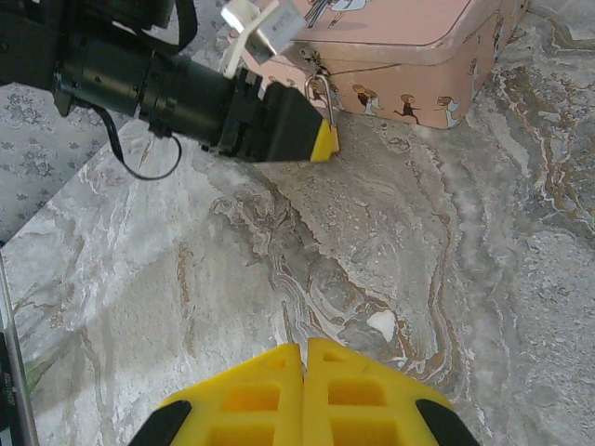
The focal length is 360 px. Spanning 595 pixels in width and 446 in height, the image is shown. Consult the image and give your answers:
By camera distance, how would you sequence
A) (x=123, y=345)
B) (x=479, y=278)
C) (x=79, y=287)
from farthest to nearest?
(x=79, y=287) → (x=123, y=345) → (x=479, y=278)

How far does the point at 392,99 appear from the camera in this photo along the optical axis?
0.303m

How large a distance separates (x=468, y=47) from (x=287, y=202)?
19.0 centimetres

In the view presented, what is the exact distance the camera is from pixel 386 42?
10.05 inches

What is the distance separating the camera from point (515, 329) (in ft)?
0.715

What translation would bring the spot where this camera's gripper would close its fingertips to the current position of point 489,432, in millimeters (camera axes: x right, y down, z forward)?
(105, 81, 106)

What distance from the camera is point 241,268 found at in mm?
330

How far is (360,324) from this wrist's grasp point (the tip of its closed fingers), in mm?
176

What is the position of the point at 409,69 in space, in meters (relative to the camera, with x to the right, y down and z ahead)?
(0.080, -0.111, 0.261)

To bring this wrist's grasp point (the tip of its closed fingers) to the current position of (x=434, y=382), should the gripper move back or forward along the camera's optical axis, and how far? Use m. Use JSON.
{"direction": "forward", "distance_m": 0.129}

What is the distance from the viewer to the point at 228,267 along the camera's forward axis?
33.8 centimetres

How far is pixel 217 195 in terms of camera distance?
0.394m

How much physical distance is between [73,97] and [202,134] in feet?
0.260

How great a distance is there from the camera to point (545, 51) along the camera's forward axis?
30.6 cm

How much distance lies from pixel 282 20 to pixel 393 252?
18.6 cm

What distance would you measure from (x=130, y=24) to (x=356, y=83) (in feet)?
0.580

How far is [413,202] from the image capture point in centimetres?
29.0

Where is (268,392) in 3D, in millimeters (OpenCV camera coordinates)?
(-6, 34, 72)

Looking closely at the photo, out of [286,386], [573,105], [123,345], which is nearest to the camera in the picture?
[286,386]

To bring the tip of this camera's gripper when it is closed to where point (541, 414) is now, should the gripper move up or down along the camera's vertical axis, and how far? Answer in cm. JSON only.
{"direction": "down", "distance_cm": 6.8}

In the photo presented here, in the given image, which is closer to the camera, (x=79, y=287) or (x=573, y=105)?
(x=573, y=105)

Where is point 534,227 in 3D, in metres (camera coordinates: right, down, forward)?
(0.158, 0.003, 0.242)

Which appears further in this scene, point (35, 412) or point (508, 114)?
point (35, 412)

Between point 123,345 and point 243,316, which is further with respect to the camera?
point 123,345

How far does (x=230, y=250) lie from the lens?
348 millimetres

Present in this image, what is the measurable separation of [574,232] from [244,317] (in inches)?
9.67

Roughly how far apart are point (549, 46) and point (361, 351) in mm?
299
